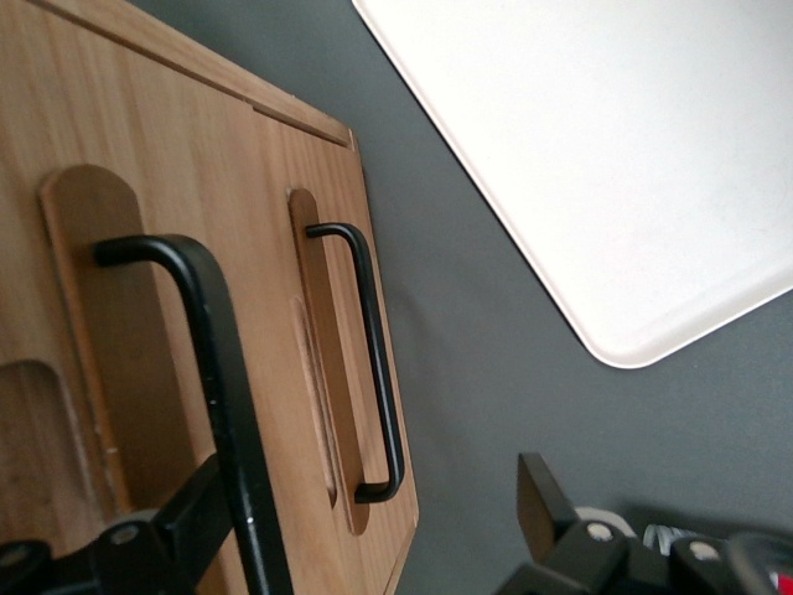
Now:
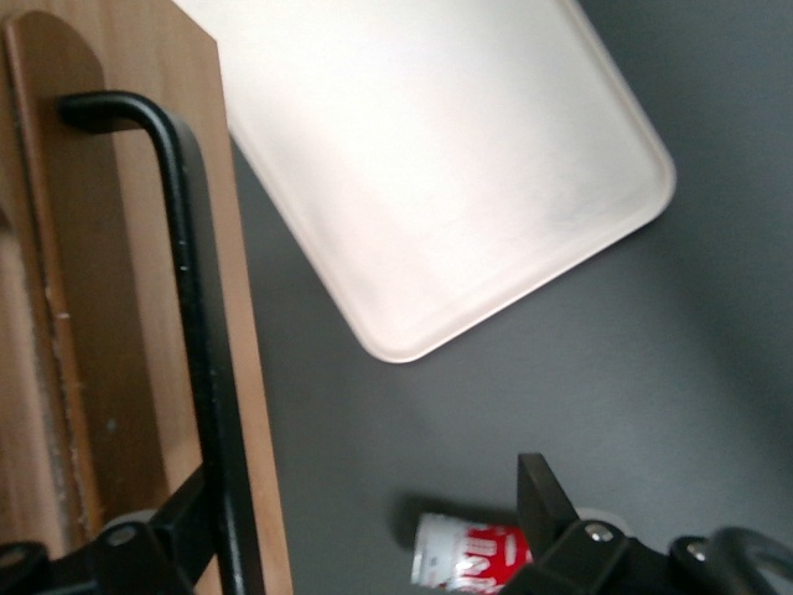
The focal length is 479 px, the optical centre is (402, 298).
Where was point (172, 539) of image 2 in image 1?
on the gripper
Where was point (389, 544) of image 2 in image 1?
hidden
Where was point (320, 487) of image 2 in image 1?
hidden
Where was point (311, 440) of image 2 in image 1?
[523, 446]
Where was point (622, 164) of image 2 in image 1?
out of view
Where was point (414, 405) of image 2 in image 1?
[639, 413]
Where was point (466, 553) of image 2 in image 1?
hidden
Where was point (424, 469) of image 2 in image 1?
[648, 478]
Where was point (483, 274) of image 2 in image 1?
[727, 272]
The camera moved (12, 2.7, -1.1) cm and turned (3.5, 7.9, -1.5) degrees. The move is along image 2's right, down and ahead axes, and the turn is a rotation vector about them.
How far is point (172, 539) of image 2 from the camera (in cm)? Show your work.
Same point in image 1: it moves with the camera, so can't triangulate
Depth by eye ≈ 10.4 cm
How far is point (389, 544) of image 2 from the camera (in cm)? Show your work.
Same point in image 1: hidden, so can't triangulate
Depth by eye ≈ 41.1 cm
